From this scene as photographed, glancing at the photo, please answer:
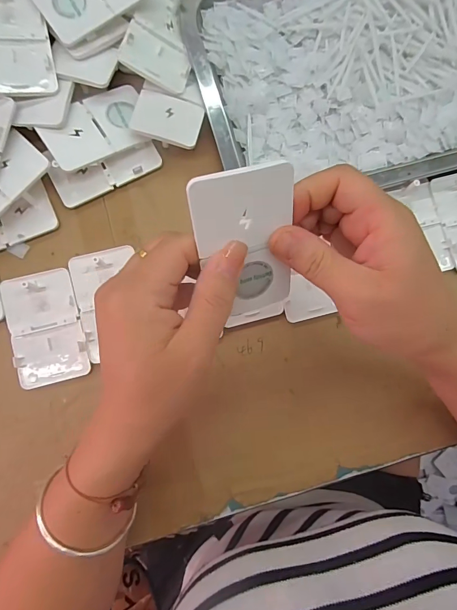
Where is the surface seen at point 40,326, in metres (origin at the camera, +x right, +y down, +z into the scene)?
(-0.146, 0.019, 0.296)

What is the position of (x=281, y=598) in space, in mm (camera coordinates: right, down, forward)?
(31, 166, 195)

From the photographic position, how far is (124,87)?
1.033ft

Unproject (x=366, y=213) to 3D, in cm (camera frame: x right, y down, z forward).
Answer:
(6.9, -4.4, 17.7)

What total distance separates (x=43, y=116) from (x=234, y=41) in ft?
0.550

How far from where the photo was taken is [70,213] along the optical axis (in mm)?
309

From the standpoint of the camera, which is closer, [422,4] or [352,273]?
[352,273]

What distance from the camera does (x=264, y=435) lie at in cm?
28.5

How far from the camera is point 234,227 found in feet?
0.597

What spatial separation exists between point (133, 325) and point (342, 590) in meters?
0.187

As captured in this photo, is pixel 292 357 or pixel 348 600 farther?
pixel 292 357

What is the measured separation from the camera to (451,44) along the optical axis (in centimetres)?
32.2

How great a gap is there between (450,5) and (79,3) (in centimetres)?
31.4

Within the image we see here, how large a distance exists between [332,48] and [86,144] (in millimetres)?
225

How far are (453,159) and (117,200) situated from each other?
0.933 feet

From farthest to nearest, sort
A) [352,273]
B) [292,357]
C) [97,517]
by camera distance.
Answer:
[292,357] → [97,517] → [352,273]

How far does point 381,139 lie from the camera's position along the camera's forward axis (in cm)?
31.2

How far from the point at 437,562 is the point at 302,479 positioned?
0.108 meters

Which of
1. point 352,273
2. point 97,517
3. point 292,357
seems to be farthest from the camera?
point 292,357

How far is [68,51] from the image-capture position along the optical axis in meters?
0.301

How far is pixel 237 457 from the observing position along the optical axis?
0.920 ft

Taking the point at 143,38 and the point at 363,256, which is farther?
the point at 143,38

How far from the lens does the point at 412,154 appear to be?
1.009ft
